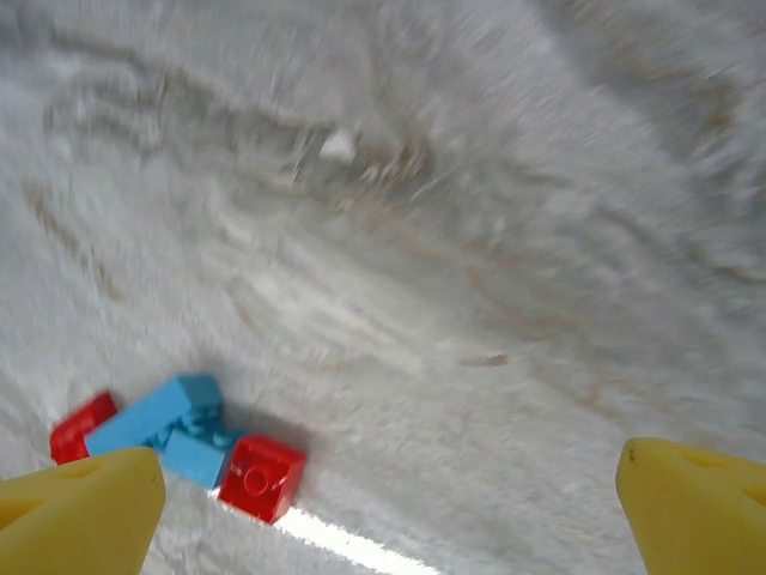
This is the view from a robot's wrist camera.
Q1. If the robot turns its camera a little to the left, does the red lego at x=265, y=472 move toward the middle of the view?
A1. yes

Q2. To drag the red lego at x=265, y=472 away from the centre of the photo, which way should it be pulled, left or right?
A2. left

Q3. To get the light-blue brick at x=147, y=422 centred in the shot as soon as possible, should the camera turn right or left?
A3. left

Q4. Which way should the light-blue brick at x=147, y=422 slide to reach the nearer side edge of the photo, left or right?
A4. left

